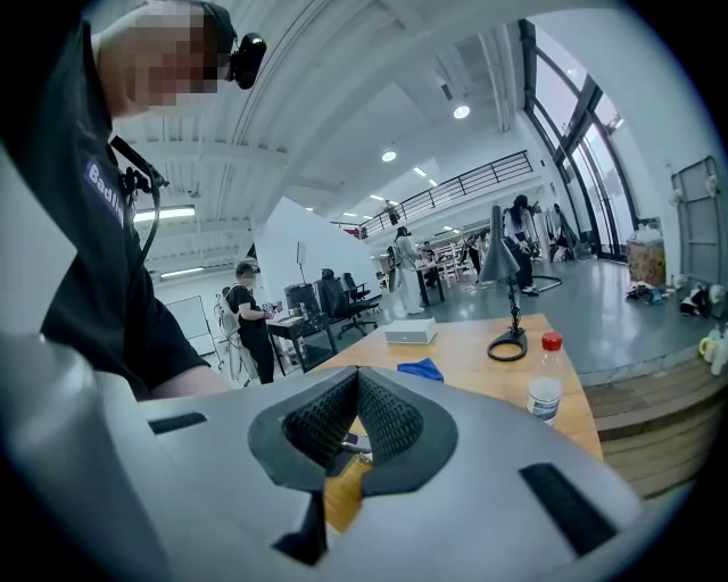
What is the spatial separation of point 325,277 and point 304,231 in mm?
1477

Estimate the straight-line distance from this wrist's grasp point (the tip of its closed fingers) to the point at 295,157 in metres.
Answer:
2.333

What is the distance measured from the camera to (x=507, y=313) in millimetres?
1725

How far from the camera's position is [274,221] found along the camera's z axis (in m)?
3.158

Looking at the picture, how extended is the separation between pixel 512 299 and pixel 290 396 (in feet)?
2.499

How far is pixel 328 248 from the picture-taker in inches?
158.69

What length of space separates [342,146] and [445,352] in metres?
4.520

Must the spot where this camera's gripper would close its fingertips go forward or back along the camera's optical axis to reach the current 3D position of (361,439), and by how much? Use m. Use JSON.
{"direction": "forward", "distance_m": 0.168}

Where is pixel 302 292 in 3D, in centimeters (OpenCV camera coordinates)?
(-115.8, 12.0, 318.3)

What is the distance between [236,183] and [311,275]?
7.217 ft

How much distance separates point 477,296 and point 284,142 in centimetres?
375.1

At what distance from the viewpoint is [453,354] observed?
609mm

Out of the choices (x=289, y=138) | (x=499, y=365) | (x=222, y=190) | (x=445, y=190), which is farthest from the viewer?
(x=445, y=190)

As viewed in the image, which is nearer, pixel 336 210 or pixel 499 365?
pixel 499 365

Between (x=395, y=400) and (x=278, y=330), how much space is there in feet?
7.249

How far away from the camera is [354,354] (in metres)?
0.882

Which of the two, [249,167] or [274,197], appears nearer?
[249,167]

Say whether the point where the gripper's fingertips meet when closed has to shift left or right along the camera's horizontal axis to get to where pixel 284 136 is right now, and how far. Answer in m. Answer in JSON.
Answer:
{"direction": "left", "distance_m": 0.895}

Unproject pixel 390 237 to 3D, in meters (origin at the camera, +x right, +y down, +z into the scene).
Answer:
(0.961, -1.690, 5.696)

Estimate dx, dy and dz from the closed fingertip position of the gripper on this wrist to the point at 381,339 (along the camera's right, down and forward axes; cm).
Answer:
(12.0, 26.1, 88.3)

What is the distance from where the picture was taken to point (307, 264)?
3566mm

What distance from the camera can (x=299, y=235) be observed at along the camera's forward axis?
3527 millimetres

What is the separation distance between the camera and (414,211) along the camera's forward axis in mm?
5748

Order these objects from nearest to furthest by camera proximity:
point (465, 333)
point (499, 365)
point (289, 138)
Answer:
point (499, 365), point (465, 333), point (289, 138)

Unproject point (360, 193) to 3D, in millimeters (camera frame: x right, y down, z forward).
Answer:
(-73, -2711, 4667)

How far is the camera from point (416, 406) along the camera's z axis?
0.203ft

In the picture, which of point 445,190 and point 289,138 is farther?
point 445,190
